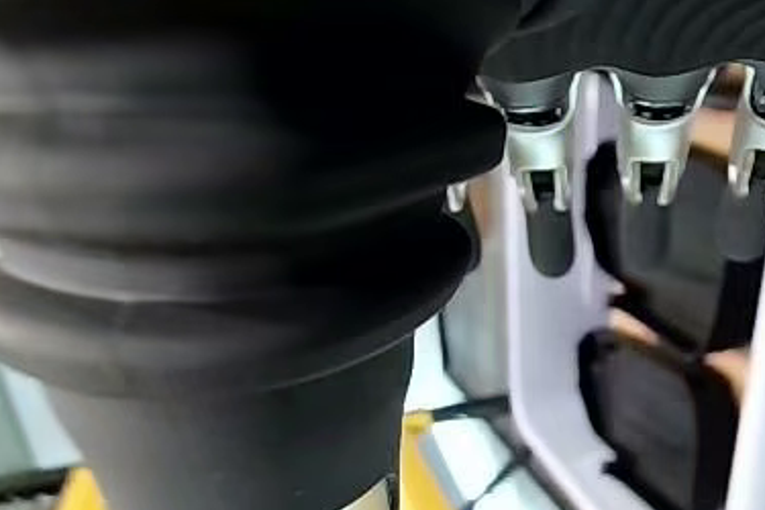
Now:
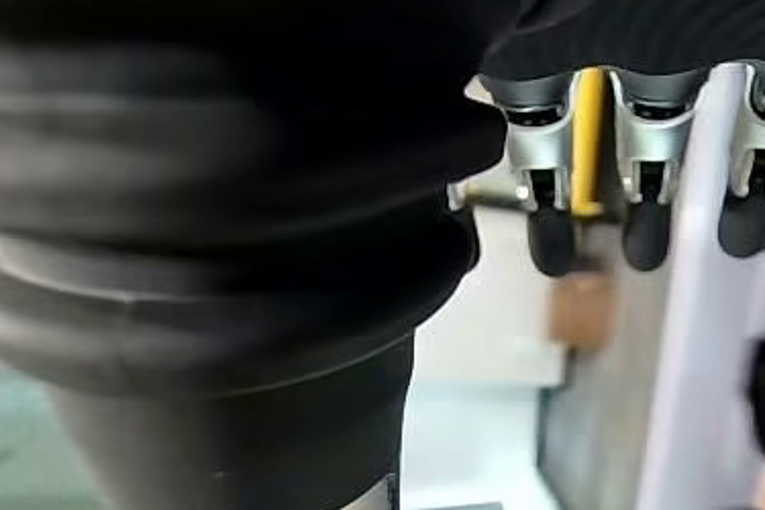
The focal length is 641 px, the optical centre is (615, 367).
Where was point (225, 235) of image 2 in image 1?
on the gripper
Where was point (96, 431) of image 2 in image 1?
on the gripper
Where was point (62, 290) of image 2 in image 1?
on the gripper
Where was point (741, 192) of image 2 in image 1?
on the gripper
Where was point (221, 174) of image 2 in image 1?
on the gripper
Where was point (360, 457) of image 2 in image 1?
on the gripper
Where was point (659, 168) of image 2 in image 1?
on the gripper
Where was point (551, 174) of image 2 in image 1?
on the gripper
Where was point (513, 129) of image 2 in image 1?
on the gripper
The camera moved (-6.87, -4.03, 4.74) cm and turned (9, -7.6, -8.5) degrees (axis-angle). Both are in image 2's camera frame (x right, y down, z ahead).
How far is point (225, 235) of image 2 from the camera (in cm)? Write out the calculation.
Match in image 1: it moves with the camera, so can't triangulate
Depth ~ 5.0 cm
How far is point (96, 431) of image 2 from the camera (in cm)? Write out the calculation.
Match in image 1: it moves with the camera, so can't triangulate
Depth ~ 5.9 cm
